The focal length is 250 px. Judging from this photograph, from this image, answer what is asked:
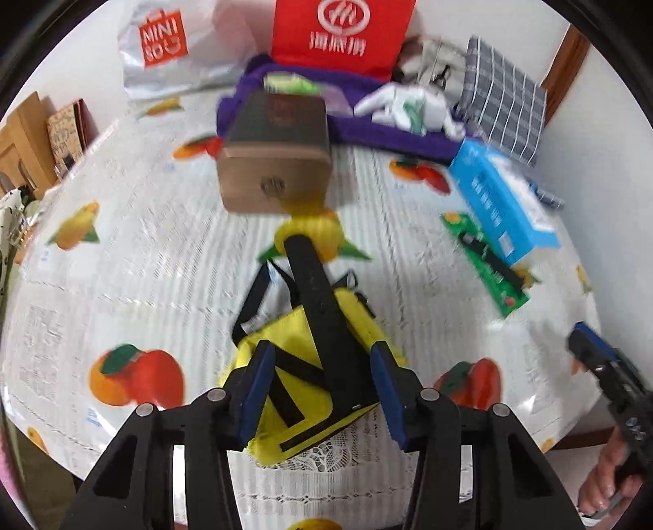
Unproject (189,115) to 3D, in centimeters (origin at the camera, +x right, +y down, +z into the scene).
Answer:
(-18.5, -23.4, 25.6)

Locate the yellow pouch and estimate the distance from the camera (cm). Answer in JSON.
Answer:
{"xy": [302, 367], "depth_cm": 13.6}

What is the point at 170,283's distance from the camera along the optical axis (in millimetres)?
157

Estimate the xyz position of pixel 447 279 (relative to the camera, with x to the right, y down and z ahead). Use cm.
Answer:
(10.9, -0.3, 20.0)

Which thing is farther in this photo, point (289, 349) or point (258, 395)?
point (289, 349)

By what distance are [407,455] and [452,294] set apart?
13.5 cm

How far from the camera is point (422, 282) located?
0.637ft

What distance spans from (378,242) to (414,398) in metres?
0.15

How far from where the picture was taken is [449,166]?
27.6cm

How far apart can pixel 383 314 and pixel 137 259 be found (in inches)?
7.68

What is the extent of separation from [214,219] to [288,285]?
0.09 m

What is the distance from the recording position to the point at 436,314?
183mm

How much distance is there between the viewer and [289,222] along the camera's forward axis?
198 mm

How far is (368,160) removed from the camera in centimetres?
25.6

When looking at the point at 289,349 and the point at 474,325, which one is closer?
the point at 289,349

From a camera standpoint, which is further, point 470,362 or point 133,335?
point 470,362

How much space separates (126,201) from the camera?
0.18 meters

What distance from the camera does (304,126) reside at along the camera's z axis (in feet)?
0.54
